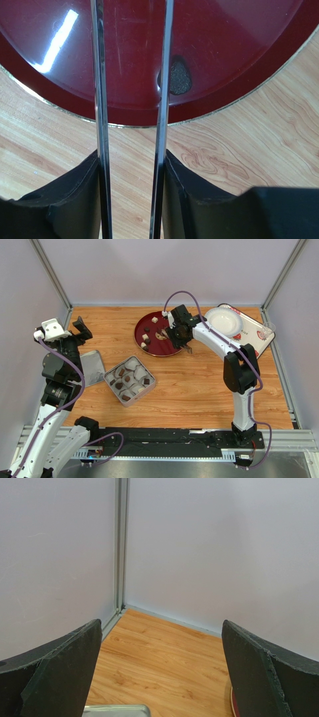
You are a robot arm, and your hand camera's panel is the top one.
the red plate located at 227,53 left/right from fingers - Right by 0.085 m
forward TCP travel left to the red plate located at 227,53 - 0.096 m
